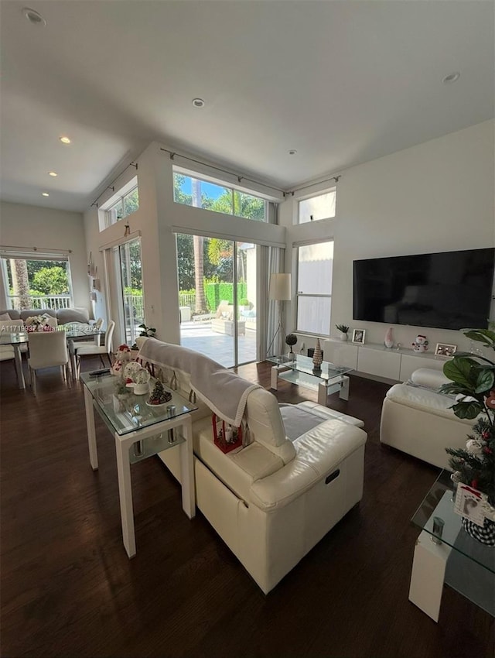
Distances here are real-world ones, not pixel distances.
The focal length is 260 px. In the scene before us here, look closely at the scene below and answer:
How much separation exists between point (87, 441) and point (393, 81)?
14.4ft

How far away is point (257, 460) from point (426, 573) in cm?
84

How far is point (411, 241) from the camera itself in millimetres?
3637

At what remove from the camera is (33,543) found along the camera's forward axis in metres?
1.48

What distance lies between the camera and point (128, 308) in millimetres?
5148

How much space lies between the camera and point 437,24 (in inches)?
73.4

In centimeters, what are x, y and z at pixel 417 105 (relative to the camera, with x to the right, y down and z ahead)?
(177, -232, 272)

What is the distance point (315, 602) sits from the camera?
1.20m

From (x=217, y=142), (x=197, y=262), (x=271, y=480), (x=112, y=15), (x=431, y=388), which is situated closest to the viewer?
(x=271, y=480)

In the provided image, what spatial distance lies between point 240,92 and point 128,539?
3625mm

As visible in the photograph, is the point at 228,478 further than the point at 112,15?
No

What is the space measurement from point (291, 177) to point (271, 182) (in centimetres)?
38

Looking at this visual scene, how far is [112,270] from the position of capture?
5.48 metres

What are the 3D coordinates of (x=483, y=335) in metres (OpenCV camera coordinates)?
(0.98, 0.03, 1.08)

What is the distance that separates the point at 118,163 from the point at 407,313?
193 inches

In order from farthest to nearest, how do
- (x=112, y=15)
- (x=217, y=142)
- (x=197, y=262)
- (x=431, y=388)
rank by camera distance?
(x=197, y=262) → (x=217, y=142) → (x=431, y=388) → (x=112, y=15)

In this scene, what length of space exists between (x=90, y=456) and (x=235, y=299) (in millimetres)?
3194

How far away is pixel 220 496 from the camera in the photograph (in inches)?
54.2

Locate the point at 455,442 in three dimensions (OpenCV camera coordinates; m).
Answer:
(1.55, 0.84, 1.94)

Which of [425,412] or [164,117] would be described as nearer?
[425,412]

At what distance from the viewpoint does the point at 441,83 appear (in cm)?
242

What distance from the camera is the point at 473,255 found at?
3.06 metres

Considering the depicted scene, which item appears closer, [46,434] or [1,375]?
[46,434]
